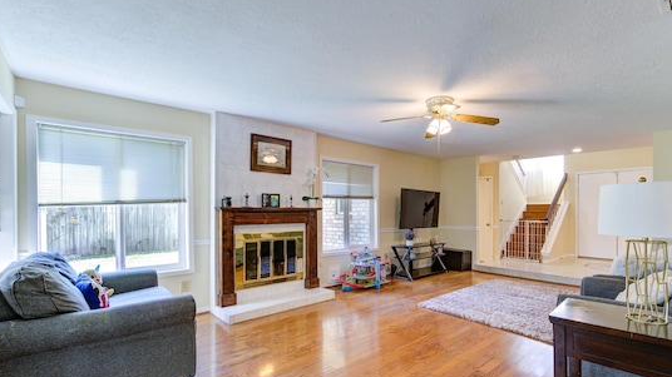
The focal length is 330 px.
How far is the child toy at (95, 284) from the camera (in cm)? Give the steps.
Edge pixels: (84, 271), (105, 307)
True span ≈ 30.3 cm
Span in pixels = √((105 − 84)² + (307 − 271)²) = 42 px
Depth = focal length × true span ÷ span in pixels = 330 × 30.3 ÷ 42 = 238.1 cm
